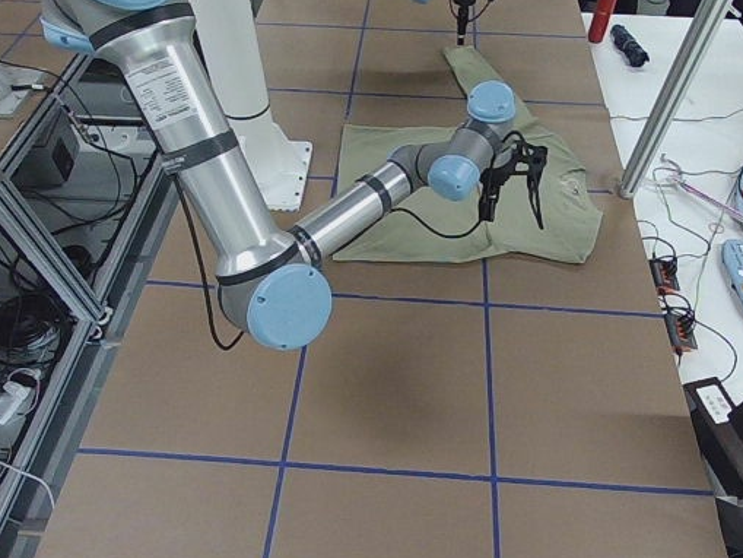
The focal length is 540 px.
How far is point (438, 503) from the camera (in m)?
0.98
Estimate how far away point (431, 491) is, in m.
0.99
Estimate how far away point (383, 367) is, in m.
1.14
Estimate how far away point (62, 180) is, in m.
2.49
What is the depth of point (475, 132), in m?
0.87
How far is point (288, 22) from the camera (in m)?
1.97
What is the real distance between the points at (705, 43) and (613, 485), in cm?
89.3
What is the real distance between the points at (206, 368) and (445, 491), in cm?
55.5
